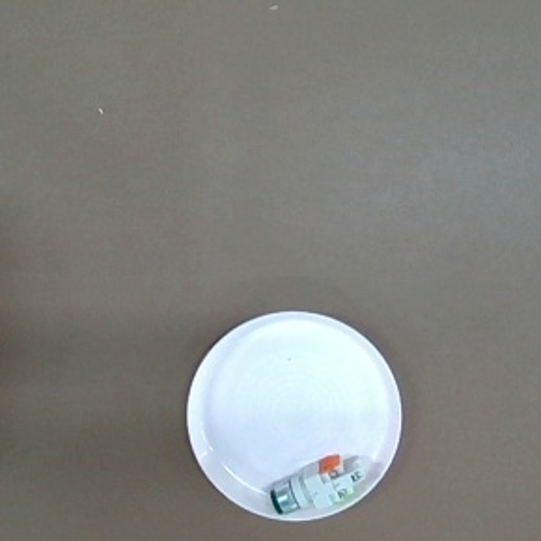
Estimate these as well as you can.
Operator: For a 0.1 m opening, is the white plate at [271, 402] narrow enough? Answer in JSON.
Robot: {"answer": false}
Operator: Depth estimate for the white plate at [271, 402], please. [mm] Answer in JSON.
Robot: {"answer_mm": 630}
